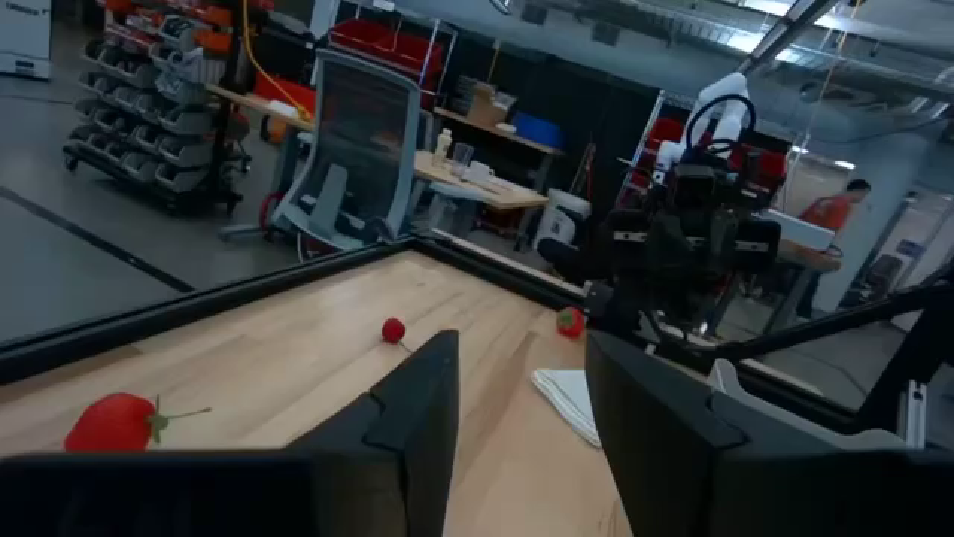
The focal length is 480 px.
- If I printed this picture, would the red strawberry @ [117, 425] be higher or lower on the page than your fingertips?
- Lower
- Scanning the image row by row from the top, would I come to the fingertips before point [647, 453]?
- Yes
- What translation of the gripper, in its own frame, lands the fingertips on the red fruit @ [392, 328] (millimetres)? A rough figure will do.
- 103 mm to the left, 172 mm down and 358 mm forward
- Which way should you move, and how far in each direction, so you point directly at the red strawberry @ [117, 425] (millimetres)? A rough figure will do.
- 215 mm to the left and 117 mm down
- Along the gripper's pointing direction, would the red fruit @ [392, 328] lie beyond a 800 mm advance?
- No
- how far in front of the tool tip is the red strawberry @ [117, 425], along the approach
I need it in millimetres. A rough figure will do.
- ~126 mm
